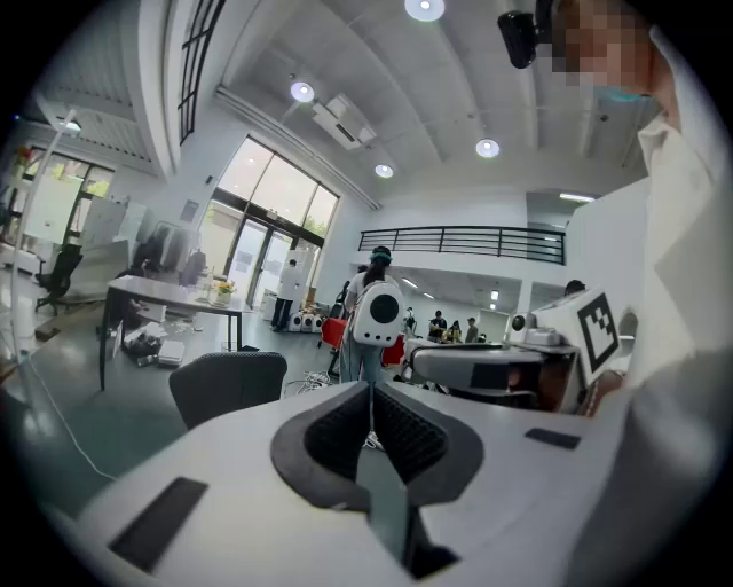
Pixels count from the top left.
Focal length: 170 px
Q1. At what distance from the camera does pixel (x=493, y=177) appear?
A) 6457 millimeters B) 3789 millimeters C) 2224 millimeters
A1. B

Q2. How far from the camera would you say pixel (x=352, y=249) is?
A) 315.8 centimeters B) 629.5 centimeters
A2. B

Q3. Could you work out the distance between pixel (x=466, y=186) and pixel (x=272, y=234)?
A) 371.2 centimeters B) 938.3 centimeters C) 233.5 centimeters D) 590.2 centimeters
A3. D

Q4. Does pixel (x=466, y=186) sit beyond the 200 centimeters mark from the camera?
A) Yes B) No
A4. A

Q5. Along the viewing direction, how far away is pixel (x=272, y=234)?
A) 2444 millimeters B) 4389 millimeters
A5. B

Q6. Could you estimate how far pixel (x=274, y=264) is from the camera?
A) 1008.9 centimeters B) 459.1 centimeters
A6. B

